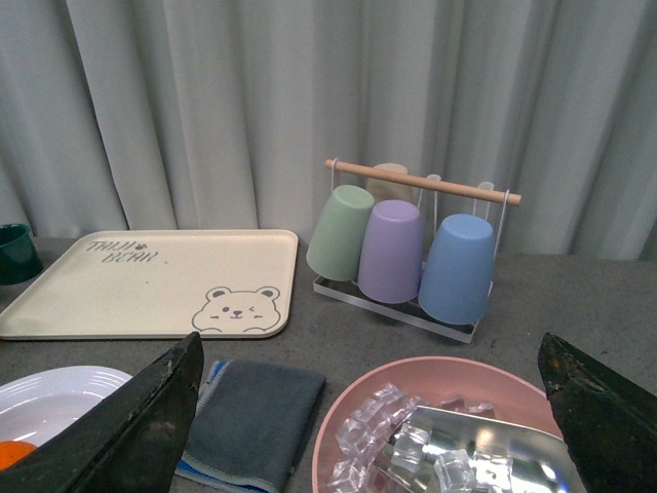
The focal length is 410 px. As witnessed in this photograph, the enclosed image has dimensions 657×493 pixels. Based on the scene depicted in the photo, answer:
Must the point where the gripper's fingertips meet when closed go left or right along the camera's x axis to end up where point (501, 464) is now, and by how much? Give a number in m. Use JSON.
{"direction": "right", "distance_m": 0.110}

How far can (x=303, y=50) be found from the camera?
54.5 centimetres

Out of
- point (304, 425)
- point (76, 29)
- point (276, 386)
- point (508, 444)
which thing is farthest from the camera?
point (76, 29)

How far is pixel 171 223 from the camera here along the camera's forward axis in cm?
72.0

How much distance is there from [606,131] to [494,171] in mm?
161

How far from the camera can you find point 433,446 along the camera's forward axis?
293 millimetres

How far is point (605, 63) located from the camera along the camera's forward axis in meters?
0.542

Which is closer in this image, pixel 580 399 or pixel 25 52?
pixel 580 399

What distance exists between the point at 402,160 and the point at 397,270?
0.791 ft

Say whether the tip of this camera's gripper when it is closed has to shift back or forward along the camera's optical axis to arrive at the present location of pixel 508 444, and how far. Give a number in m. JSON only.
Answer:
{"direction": "forward", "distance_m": 0.184}

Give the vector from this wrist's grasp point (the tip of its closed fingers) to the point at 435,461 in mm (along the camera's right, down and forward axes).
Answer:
(67, 125, 184)

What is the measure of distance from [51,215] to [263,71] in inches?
18.08

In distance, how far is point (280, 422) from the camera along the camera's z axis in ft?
1.250

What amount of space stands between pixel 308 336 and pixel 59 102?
1.620 ft

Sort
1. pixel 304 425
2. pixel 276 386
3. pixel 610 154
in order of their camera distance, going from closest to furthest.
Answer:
pixel 304 425, pixel 276 386, pixel 610 154

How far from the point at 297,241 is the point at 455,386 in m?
0.412

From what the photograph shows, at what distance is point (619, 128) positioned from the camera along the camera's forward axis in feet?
1.986

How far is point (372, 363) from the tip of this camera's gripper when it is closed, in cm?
38.8

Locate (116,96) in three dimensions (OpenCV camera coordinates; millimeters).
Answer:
(-299, -219, 570)

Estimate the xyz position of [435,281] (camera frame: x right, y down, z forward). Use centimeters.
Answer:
(11.5, 3.3, 43.9)

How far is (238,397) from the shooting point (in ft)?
1.334

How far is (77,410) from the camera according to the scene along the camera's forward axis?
400 mm

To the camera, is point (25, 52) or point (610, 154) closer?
point (25, 52)

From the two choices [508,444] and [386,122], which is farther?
[386,122]

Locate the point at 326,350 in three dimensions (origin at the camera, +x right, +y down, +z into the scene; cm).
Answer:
(-0.2, 11.9, 49.0)

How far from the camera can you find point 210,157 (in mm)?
628

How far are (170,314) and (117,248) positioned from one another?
0.227 meters
